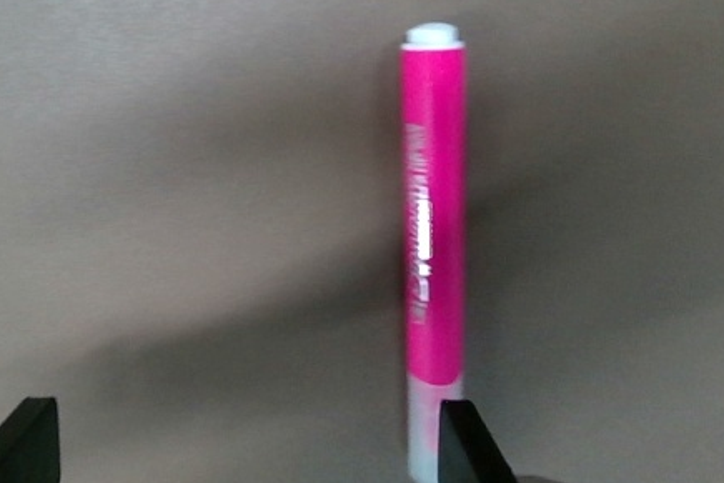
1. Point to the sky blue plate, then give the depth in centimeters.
can't see any sky blue plate
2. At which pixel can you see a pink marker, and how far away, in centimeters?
(435, 247), 16.8 centimeters
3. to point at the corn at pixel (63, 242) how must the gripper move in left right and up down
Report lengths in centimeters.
not in the image
